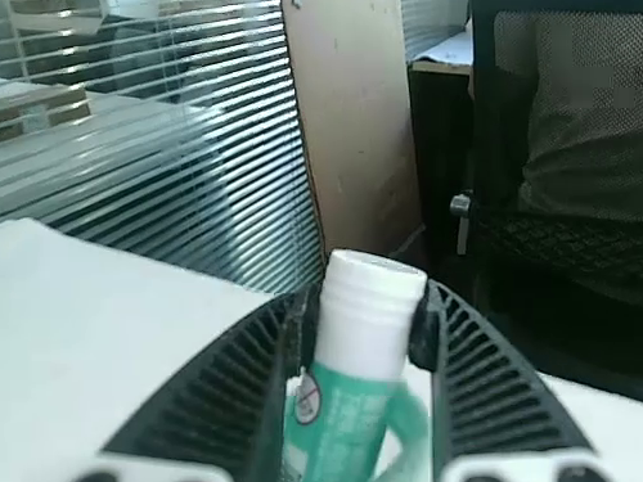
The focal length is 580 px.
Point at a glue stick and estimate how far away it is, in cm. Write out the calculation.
Pixel: (371, 293)
Endpoints: (302, 380), (388, 404)
Size in pixels = √((388 - 302)² + (404 - 380)²) = 89 px
True size ≈ 1.9 cm
Depth = focal length × true size / size in pixels = 580 × 1.9 / 89 = 12.4 cm
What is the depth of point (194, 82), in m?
0.960
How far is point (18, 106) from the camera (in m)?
0.722
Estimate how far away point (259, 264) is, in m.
1.152
